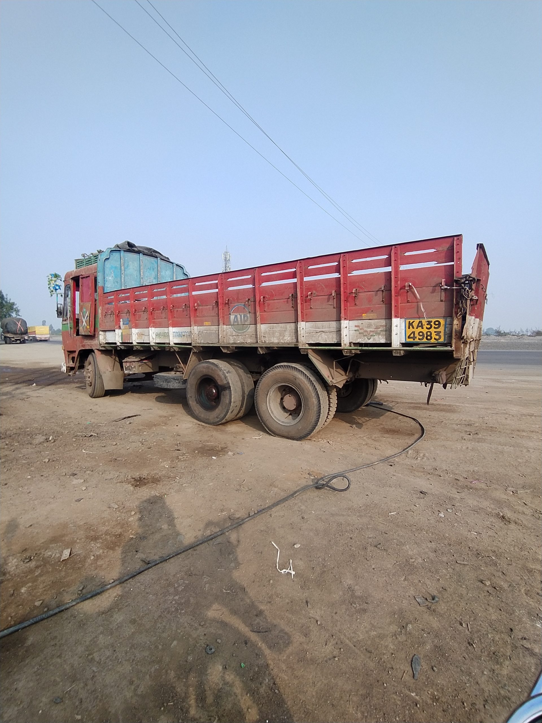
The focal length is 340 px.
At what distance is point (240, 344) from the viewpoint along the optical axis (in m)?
6.24

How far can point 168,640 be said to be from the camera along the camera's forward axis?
194 centimetres

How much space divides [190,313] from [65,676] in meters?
5.79

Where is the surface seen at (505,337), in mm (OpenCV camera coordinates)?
(39446, -4066, 57375)

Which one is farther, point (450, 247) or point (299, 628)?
point (450, 247)

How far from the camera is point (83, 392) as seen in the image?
1052cm

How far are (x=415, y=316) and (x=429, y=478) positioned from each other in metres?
2.04

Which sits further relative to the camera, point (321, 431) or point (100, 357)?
point (100, 357)

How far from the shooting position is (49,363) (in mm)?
20766

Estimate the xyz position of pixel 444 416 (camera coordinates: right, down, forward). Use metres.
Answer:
(3.59, 1.14, 7.05)

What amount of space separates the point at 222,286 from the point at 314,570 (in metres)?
5.02

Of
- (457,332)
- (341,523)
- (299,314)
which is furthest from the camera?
(299,314)

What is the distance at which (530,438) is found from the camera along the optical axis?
5.57 metres

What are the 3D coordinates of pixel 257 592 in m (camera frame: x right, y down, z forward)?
(-0.09, 1.56, 2.30)

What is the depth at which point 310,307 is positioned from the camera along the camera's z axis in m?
5.37

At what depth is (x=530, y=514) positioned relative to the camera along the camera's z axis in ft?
10.8

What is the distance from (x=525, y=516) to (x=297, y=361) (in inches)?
145

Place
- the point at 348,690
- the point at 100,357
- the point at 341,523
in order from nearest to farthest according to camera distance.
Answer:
the point at 348,690, the point at 341,523, the point at 100,357

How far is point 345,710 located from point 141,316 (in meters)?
7.76

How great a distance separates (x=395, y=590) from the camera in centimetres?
230

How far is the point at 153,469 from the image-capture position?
14.5ft

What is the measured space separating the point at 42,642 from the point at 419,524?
2906mm

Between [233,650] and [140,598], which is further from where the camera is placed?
[140,598]
